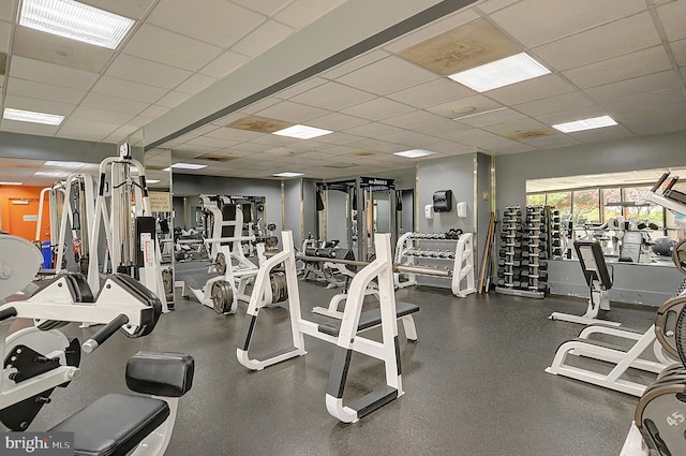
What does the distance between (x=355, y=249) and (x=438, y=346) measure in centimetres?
474

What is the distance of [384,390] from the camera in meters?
2.77

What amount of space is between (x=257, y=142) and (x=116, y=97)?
2.02m

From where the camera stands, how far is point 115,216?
168 inches

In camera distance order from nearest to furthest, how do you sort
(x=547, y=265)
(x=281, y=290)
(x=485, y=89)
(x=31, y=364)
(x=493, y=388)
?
(x=31, y=364), (x=493, y=388), (x=485, y=89), (x=281, y=290), (x=547, y=265)

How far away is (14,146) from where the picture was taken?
5.53m

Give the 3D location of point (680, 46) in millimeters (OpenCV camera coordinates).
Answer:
(2442, -1312, 2699)

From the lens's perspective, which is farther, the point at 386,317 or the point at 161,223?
the point at 161,223

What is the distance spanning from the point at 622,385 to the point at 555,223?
4.49 m

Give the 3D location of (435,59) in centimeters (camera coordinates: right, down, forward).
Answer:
(72, -131, 290)

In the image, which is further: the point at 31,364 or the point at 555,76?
the point at 555,76

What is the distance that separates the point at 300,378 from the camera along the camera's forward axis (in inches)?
124

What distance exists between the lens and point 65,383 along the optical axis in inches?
95.0

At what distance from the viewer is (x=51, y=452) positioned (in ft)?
4.18

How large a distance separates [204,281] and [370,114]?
13.6 ft

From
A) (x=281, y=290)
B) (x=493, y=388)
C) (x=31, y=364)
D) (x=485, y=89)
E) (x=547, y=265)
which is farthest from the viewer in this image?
(x=547, y=265)

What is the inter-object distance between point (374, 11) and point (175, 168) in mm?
7605

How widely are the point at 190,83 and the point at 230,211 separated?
9.68 feet

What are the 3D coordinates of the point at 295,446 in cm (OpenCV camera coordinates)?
(-28, 128, 217)

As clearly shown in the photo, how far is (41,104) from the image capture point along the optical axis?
170 inches

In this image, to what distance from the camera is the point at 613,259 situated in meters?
5.96

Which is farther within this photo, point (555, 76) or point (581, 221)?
point (581, 221)

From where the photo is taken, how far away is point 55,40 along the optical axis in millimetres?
2881
